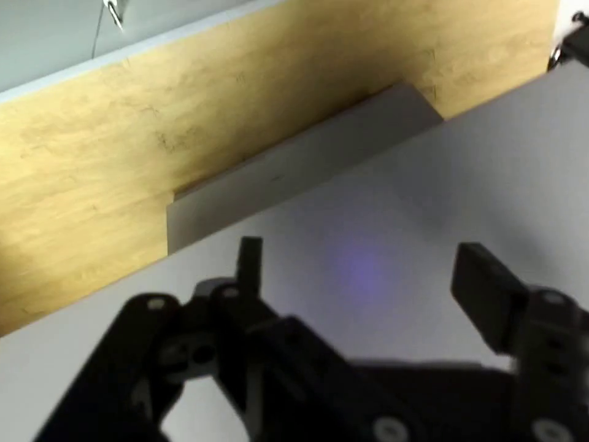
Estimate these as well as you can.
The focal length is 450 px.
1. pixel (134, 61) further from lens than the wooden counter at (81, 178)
no
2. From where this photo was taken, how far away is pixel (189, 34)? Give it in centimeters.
57.2 centimeters
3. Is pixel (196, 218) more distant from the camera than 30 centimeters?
yes
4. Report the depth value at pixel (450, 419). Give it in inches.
3.3 inches
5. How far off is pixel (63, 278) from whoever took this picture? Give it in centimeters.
83.4 centimeters
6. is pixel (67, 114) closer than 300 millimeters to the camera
no
